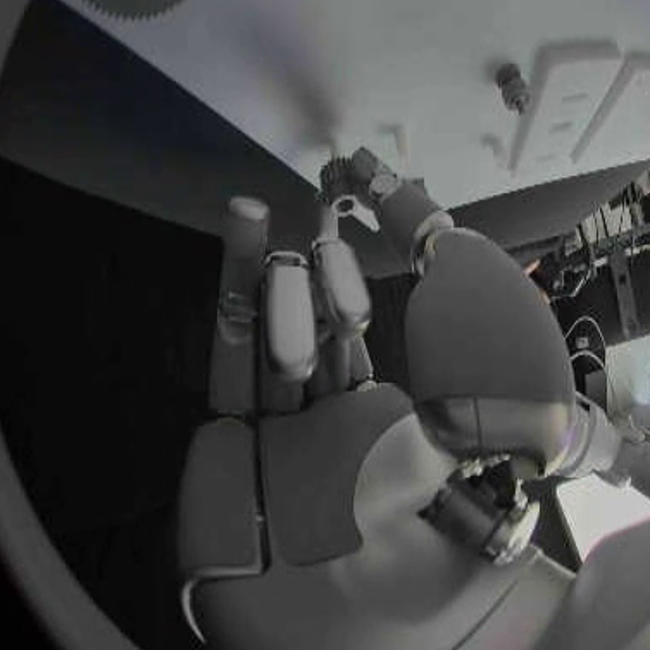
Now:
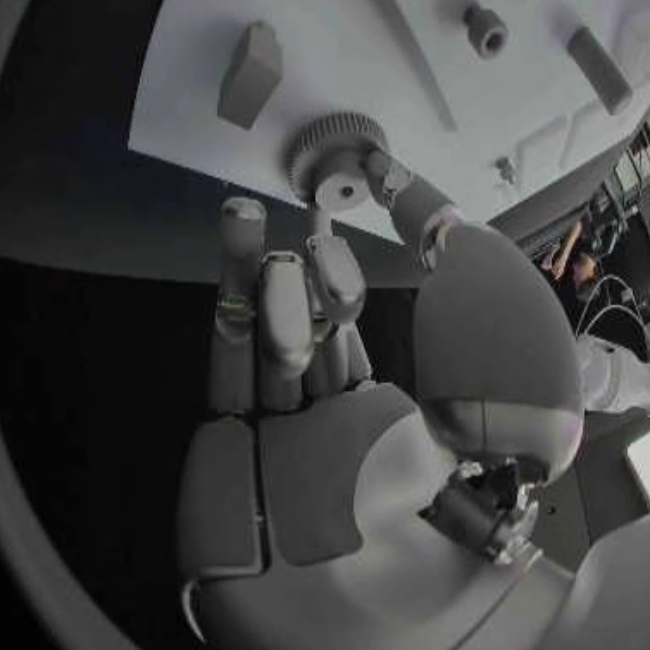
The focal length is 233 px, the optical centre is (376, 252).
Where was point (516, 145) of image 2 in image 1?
[537, 51]
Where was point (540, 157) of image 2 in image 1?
[563, 107]
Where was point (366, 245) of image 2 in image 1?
[267, 177]
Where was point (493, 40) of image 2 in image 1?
moved
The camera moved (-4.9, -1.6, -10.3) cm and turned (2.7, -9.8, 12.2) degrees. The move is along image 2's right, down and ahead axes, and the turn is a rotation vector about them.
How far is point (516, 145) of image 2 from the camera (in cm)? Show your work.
Match in image 1: (537, 51)
Lens distortion: too large to triangulate
Depth ≈ 17.5 cm
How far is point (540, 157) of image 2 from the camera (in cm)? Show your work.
Match in image 1: (563, 107)
Lens distortion: too large to triangulate
Depth ≈ 19.4 cm
